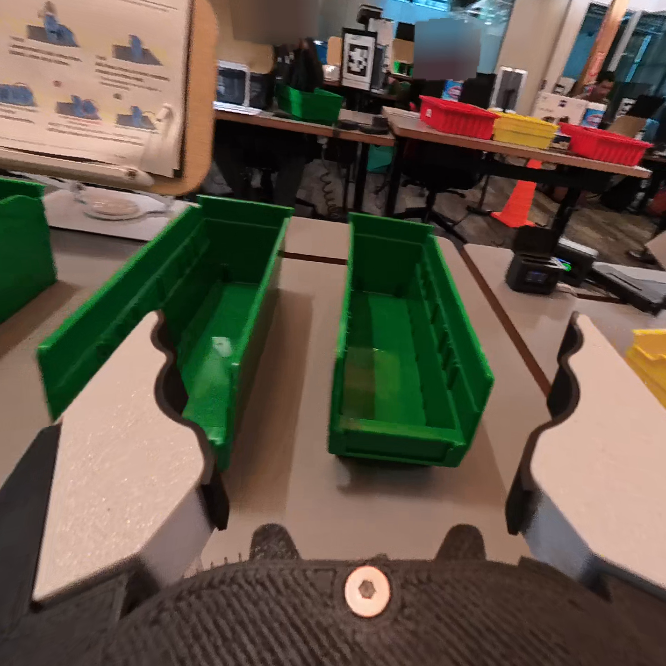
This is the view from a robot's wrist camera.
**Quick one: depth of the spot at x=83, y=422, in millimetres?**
Looks like 84mm.

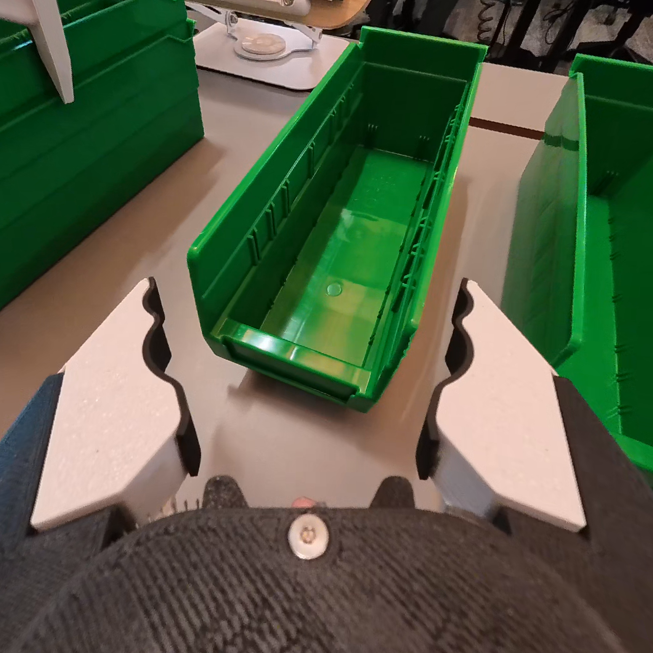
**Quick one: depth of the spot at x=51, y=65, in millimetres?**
Looks like 179mm.

